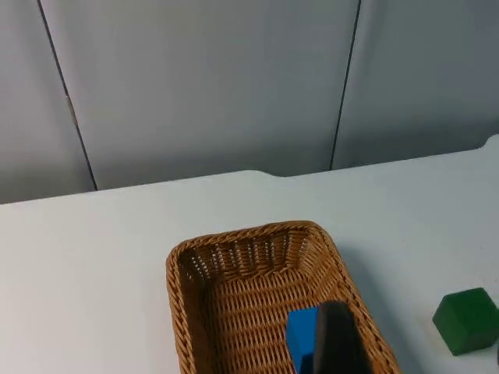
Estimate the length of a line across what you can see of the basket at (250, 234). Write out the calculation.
Physical span ≈ 20.5 cm
Opposite edges: (169, 297), (360, 297)
Apparent span = 360 − 169 = 191 px
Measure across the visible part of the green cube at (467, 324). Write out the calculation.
Physical span ≈ 6.4 cm
Opposite edges: (459, 292), (474, 349)
Apparent span = √((474 − 459)² + (349 − 292)²) = 59 px
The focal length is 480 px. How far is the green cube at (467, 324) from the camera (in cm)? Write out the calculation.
Depth = focal length × physical span ÷ apparent span = 480 × 6.4 ÷ 59 = 52.1 cm
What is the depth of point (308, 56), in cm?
68.5
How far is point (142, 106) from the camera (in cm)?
69.5
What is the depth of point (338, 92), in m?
0.74
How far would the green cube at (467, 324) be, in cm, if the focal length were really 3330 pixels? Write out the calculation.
Depth = focal length × physical span ÷ apparent span = 3330 × 6.4 ÷ 59 = 361.2 cm
